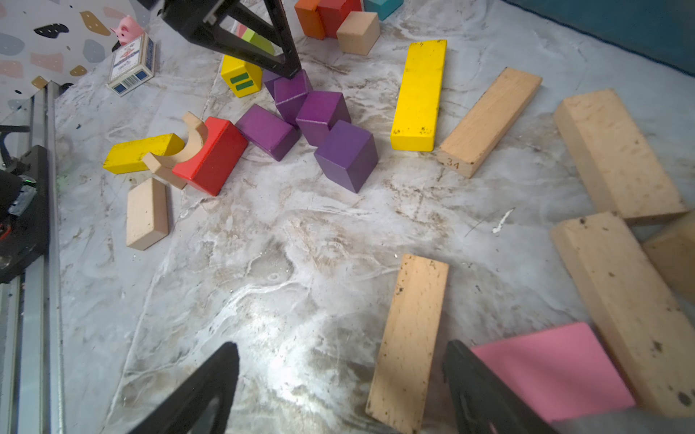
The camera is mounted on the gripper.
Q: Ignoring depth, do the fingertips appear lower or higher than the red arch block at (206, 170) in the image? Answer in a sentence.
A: In the image, the fingertips appear lower than the red arch block at (206, 170).
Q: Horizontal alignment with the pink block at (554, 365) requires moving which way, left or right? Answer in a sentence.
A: Horizontally, the pink block at (554, 365) is offset from the gripper to the right.
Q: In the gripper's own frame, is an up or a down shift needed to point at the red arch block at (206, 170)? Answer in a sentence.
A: In the gripper frame, pointing straight at the red arch block at (206, 170) requires the gripper to move up.
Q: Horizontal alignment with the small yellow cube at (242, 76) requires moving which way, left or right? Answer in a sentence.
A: Horizontally, the small yellow cube at (242, 76) is offset from the gripper to the left.
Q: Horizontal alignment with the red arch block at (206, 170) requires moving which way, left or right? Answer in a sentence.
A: Horizontally, the red arch block at (206, 170) is offset from the gripper to the left.
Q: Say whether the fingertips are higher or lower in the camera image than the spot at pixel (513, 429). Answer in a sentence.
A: The fingertips are higher in the camera image.
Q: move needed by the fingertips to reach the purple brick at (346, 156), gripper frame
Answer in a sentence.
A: Measured from the fingertips in the gripper frame, the purple brick at (346, 156) lies 0.001 m to the right, 0.050 m up and 0.093 m forward.
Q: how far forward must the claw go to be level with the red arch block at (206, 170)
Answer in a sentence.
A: Only counting the approach direction, the red arch block at (206, 170) is forward of the fingertip plane by 0.133 m.
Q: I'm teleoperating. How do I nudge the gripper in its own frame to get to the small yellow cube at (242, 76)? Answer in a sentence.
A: The hand-frame displacement from the fingertips to the small yellow cube at (242, 76) is 0.102 m to the left, 0.096 m up and 0.213 m forward.
